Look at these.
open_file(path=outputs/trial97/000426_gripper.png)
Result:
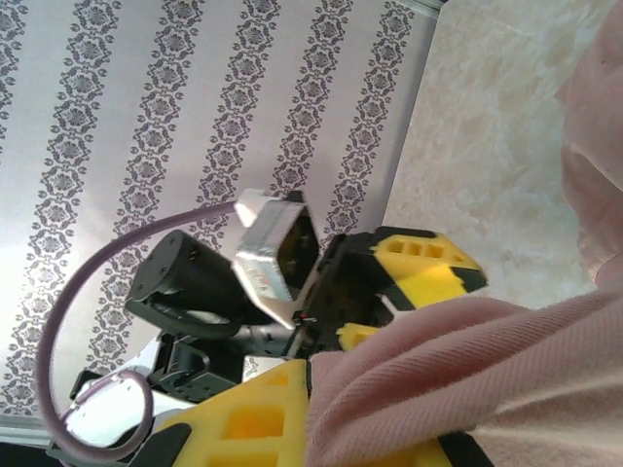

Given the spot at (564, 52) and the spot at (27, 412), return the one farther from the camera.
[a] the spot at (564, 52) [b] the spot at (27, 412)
[b]

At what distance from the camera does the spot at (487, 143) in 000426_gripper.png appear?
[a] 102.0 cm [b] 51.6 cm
[b]

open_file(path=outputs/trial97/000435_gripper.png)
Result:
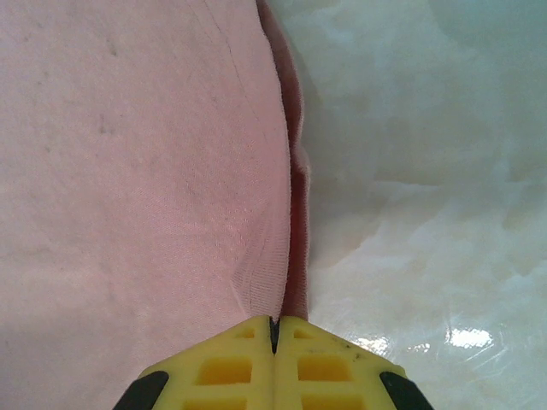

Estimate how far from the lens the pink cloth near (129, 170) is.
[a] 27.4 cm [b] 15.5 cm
[b]

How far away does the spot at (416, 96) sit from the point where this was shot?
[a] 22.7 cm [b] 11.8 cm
[b]

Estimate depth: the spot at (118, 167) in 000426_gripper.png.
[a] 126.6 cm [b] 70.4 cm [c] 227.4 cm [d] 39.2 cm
[b]

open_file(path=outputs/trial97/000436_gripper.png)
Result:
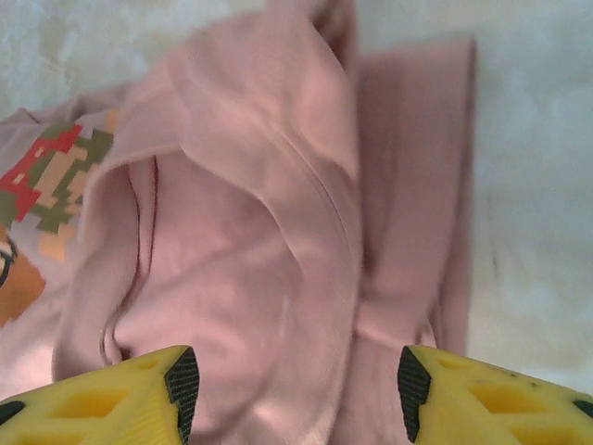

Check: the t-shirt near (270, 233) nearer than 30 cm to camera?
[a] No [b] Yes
[b]

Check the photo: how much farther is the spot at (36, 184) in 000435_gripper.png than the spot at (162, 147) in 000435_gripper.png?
2.5 cm.

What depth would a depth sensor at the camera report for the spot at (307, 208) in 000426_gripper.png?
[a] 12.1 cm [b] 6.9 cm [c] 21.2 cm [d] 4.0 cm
[c]

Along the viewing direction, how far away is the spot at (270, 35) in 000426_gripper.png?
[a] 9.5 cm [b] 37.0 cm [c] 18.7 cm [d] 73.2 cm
[d]

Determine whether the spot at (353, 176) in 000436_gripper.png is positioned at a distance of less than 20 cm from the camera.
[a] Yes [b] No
[a]

